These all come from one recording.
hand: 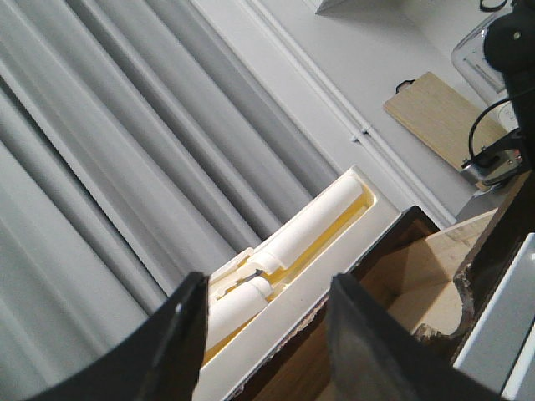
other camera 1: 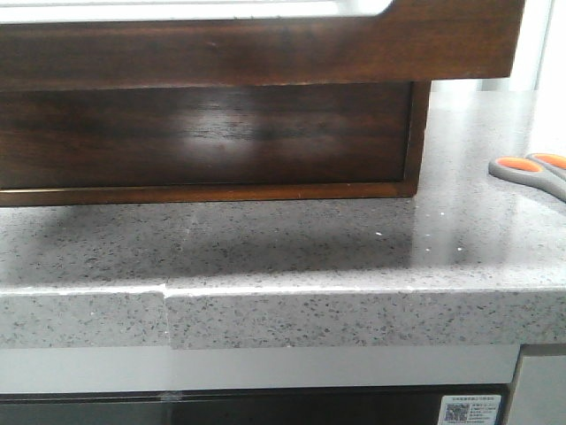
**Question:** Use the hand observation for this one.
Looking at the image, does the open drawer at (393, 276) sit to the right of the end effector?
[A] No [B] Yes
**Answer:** B

